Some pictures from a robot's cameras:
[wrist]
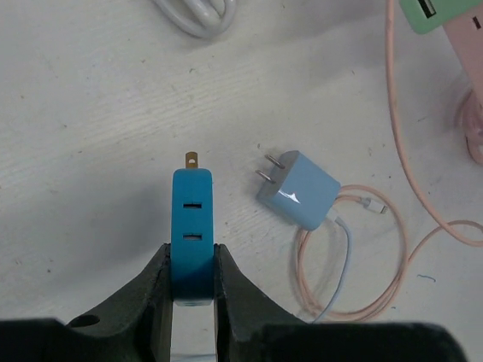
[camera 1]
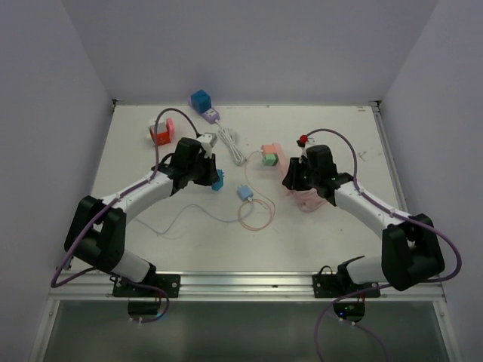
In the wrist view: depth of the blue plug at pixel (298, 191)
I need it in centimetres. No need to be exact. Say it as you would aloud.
twenty-three centimetres
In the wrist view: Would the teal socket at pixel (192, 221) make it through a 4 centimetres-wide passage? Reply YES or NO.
YES
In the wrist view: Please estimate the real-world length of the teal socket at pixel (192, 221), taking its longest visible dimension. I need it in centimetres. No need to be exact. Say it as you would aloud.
seven centimetres
